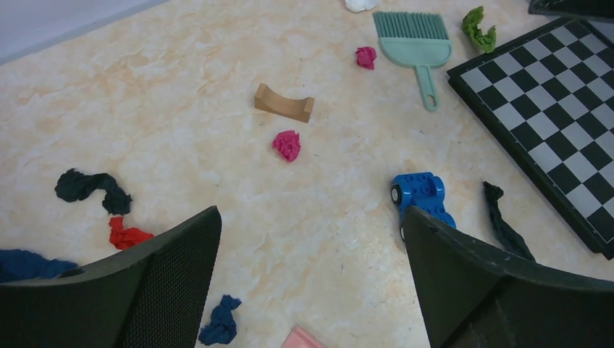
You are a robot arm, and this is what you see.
- With the gripper at the image centre, which of its sides is more likely to bump the black wad, left or right?
A. left
B. right
- A. left
- Scrolling through this picture from its upper end, which of the wooden arch block at <284, 102> or the black wad do you come across first?
A. the black wad
B. the wooden arch block
- B. the wooden arch block
- Would it be wrong to say the gripper is to the right of the black wad in the wrist camera image?
A. yes
B. no
- B. no
- If a waterline drawn on the image rose steadily from its bottom edge, which of the black wad or the wooden arch block at <284, 102> would it reach first?
A. the wooden arch block
B. the black wad
- B. the black wad
